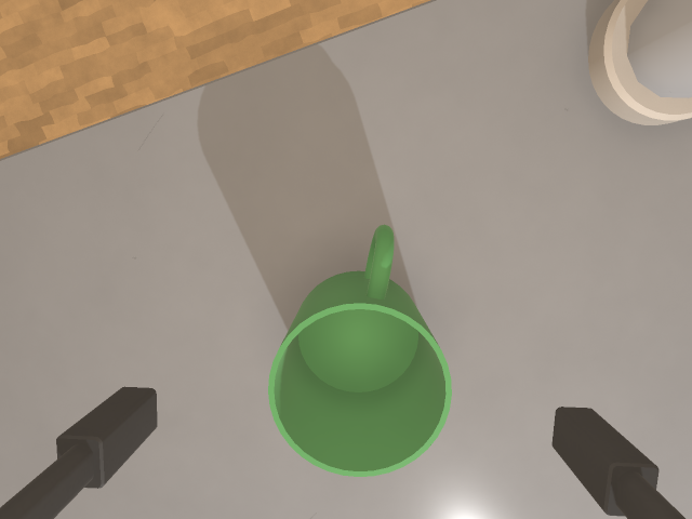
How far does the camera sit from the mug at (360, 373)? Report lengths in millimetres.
~300 millimetres.
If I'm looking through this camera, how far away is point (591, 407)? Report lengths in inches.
~12.0 inches.
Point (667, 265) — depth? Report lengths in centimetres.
~28.8 centimetres.
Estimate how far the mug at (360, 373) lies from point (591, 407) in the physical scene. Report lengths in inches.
~6.7 inches.
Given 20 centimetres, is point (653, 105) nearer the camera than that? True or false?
False.
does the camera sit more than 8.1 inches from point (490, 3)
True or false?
True.
